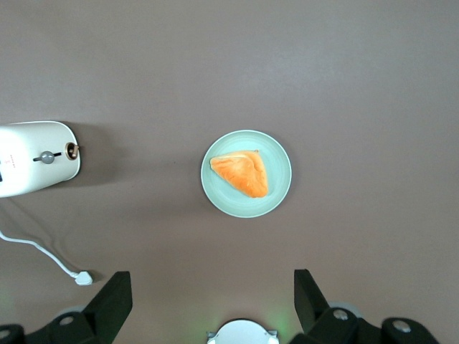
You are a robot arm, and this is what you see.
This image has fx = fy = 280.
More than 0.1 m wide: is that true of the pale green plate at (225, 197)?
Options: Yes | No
Yes
